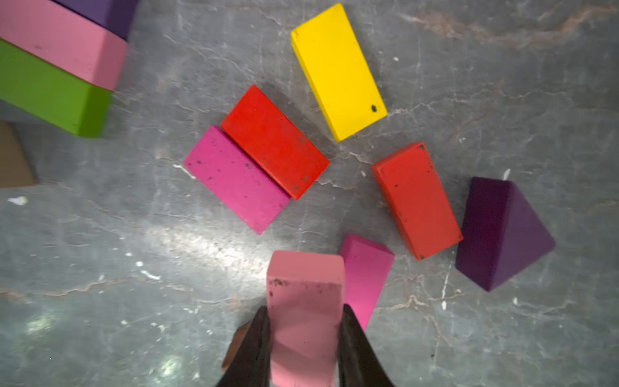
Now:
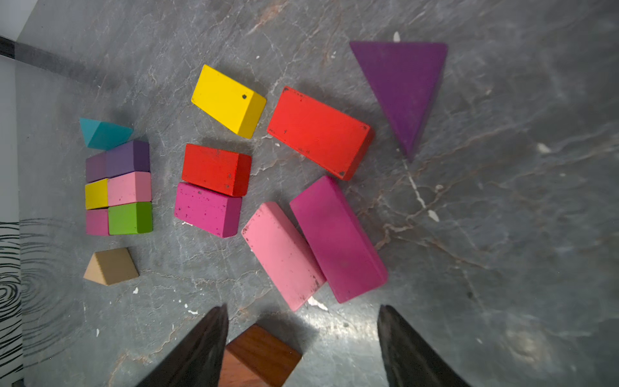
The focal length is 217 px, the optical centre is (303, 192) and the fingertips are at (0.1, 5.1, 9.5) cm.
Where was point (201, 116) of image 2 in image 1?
[277, 49]
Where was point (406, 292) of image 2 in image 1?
[398, 341]
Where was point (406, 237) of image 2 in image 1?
[420, 309]
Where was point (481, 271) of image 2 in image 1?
[446, 346]
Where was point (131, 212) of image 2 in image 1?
[75, 95]
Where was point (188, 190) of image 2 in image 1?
[228, 149]
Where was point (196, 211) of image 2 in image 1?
[230, 184]
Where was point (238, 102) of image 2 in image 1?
[362, 106]
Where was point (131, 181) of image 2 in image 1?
[92, 42]
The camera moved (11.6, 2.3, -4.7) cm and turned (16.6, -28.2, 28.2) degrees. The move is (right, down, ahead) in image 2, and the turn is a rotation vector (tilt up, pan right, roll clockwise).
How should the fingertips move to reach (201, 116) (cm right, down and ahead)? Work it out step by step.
Same point in image 1: (277, 49)
Lens distortion: small
With the camera's turn undone = (277, 49) rotated by (-16.6, 28.2, -28.2) degrees = (336, 126)
Disparity in x = 336 − 201 = 135 px
Pixels from centre = 336 − 303 = 33 px
Depth = (focal length × move right − pixels from centre × move ahead) ÷ disparity = (217 × 11.6 − 33 × (-4.7)) ÷ 135 = (2517.2 − (-155.1)) ÷ 135 = 2672.3 ÷ 135 = 19.8 cm
Right of the camera ≈ -9.4 cm
Down from the camera ≈ -6.5 cm
Offset = (right, down, depth) − fingertips = (-9.4, -6.5, 19.8) − (0.1, 5.1, 9.5) = (-9.5, -11.6, 10.3) cm
Between the fingers? no
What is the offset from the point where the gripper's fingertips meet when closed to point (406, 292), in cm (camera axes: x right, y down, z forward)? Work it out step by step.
Same point in image 1: (398, 341)
Lens distortion: small
With the camera's turn undone = (398, 341) rotated by (-16.6, 28.2, -28.2) degrees = (879, 452)
Disparity in x = 879 − 406 = 473 px
Pixels from centre = 879 − 303 = 576 px
Depth = (focal length × move right − pixels from centre × move ahead) ÷ disparity = (217 × 11.6 − 576 × (-4.7)) ÷ 473 = (2517.2 − (-2707.2)) ÷ 473 = 5224.4 ÷ 473 = 11.0 cm
Right of the camera ≈ 5.3 cm
Down from the camera ≈ 4.7 cm
Offset = (right, down, depth) − fingertips = (5.3, 4.7, 11.0) − (0.1, 5.1, 9.5) = (5.2, -0.4, 1.5) cm
Between the fingers? no
